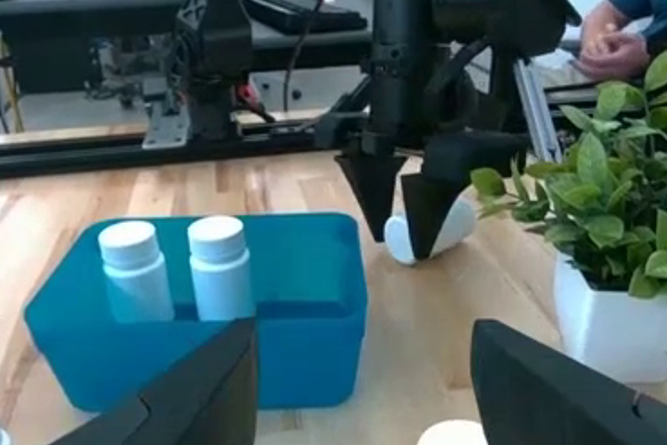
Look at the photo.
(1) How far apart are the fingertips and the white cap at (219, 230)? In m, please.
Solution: Around 0.277m
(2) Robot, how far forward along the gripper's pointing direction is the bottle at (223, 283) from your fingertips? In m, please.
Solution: Around 0.252m
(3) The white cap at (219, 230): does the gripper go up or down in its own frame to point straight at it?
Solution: Down
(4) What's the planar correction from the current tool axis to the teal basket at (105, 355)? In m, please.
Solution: Left by 0.122m, down by 0.107m
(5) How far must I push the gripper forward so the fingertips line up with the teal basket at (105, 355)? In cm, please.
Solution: Around 17.6cm
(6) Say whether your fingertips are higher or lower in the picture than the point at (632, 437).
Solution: Higher
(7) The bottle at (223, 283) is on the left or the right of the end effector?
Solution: Left
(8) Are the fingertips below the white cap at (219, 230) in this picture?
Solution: Yes
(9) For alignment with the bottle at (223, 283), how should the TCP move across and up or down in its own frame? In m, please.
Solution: Left by 0.070m, down by 0.099m
